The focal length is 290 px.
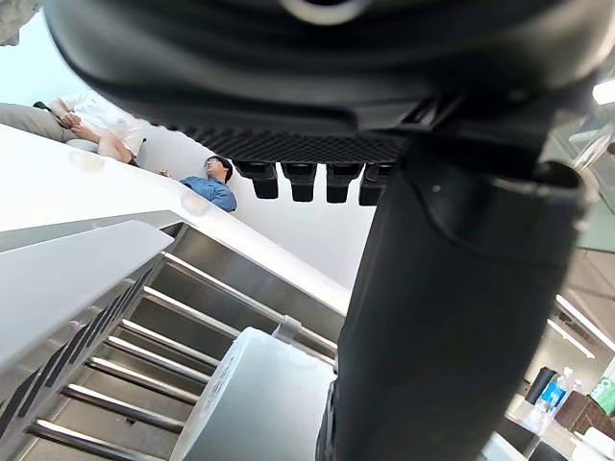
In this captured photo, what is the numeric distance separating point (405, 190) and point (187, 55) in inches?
1.60

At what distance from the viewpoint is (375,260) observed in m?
0.062

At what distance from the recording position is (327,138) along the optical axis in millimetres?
68

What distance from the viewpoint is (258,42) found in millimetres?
40

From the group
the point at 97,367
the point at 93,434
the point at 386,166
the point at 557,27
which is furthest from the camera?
the point at 97,367

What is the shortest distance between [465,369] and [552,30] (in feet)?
0.173

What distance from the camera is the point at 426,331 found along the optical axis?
5.3 centimetres

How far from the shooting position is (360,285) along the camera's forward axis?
68 millimetres

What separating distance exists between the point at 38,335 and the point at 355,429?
0.318 ft

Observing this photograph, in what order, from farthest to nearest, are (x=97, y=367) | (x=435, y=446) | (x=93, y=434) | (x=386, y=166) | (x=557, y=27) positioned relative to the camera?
1. (x=97, y=367)
2. (x=93, y=434)
3. (x=386, y=166)
4. (x=435, y=446)
5. (x=557, y=27)

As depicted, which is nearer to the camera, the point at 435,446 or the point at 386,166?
the point at 435,446

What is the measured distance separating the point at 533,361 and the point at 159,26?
79 millimetres

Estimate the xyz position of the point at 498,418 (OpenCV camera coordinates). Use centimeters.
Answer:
(3.4, 3.4, 5.6)

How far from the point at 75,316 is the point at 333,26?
127 millimetres

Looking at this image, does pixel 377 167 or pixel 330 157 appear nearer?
pixel 330 157

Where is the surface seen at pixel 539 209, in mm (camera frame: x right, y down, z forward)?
(33, -5, 44)

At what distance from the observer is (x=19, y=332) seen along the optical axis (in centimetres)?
8.3

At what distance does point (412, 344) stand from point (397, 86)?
0.045 meters

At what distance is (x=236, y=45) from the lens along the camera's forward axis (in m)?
0.040

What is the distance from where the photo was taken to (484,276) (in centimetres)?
4.7

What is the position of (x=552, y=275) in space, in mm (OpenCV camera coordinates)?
(37, 5, 46)

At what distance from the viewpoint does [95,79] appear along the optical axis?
0.150 ft

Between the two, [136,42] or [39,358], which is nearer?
[136,42]
